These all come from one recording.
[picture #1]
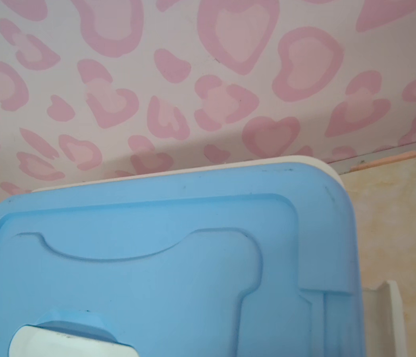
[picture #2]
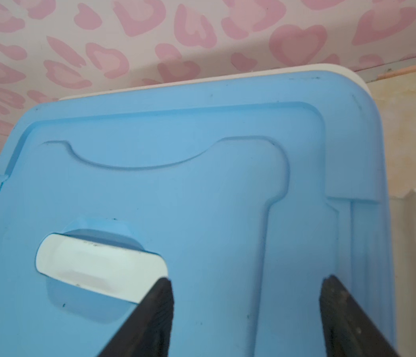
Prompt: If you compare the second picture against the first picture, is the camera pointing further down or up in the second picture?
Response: down

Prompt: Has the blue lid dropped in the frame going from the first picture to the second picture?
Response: no

